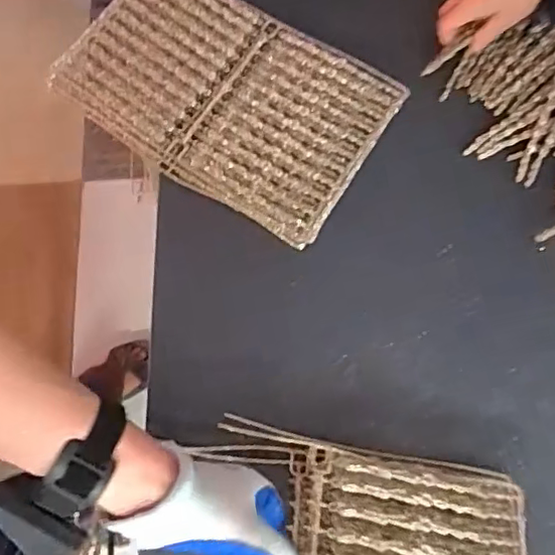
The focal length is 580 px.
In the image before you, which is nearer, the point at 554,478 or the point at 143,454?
the point at 143,454

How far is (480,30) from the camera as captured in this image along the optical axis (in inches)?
25.61

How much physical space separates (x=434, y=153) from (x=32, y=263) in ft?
3.88

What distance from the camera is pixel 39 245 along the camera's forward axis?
1482 mm

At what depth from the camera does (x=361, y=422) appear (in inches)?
23.18

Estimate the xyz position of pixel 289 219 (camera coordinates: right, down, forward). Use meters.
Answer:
(0.012, -0.067, 0.619)

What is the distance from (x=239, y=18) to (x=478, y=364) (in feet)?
1.53

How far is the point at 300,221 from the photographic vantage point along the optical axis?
2.034ft

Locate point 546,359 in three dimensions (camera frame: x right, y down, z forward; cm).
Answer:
(27.6, 7.8, 63.4)

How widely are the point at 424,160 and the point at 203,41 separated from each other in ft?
0.95

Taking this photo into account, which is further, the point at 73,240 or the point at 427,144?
the point at 73,240

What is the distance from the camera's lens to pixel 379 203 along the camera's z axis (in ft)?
2.08

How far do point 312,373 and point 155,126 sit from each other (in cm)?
31.3

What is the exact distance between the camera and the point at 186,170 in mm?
619

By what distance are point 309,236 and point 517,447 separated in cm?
28.9

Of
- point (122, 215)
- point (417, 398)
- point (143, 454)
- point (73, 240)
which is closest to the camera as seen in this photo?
point (143, 454)

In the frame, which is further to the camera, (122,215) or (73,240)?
(73,240)

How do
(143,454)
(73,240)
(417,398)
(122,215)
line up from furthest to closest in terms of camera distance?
1. (73,240)
2. (122,215)
3. (417,398)
4. (143,454)

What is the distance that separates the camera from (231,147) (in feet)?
2.04

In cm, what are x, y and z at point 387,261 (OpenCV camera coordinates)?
(11.7, -2.2, 63.6)

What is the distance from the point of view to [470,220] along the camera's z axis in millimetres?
646

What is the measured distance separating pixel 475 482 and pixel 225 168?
38.5 centimetres

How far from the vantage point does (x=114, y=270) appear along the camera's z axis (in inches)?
52.66
